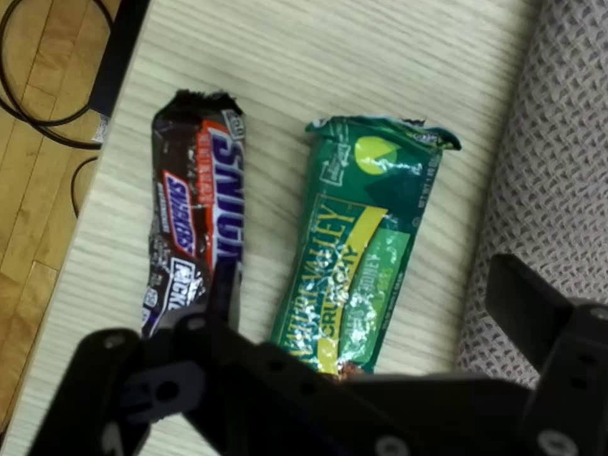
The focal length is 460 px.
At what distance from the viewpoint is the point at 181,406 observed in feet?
0.35

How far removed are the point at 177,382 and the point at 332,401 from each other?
0.04 m

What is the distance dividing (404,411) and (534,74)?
0.13m

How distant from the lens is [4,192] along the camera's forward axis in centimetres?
89.3

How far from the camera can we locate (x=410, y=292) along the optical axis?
19.5 centimetres

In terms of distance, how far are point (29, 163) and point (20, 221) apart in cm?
12.5

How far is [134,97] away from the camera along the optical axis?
6.54 inches

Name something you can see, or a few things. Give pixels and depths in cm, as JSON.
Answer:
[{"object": "grey-brown towel", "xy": [576, 159], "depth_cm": 16.2}, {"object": "green Nature Valley bar", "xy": [346, 253], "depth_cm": 16.2}]

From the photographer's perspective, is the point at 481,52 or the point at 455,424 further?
the point at 481,52

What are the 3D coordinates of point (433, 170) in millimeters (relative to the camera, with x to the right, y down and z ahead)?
(44, -19, 159)

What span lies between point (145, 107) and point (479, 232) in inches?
5.42

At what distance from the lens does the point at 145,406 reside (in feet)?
0.33

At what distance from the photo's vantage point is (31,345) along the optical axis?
1001 mm

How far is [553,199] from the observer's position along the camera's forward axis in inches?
6.55

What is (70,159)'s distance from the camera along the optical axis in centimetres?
88.2

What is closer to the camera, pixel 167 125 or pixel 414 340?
pixel 167 125

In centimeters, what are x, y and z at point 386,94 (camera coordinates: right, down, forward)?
(3.0, -4.9, 17.1)
